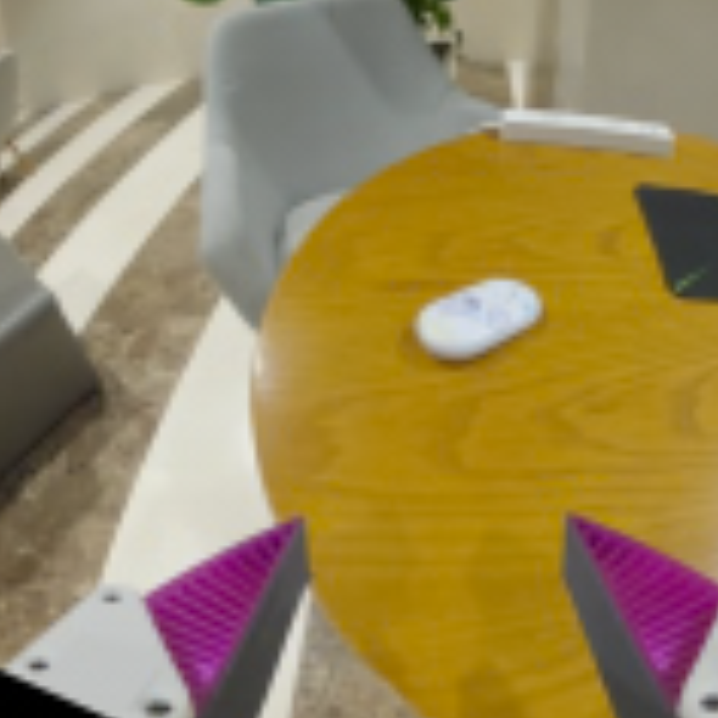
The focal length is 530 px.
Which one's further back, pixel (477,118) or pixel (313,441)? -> pixel (477,118)
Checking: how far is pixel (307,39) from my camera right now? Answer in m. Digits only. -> 1.040
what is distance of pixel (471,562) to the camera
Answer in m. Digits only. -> 0.286
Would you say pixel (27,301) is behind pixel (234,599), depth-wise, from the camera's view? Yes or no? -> Yes.
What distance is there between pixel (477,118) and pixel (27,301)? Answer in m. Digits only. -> 1.164
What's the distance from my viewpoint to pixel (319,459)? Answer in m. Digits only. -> 0.349
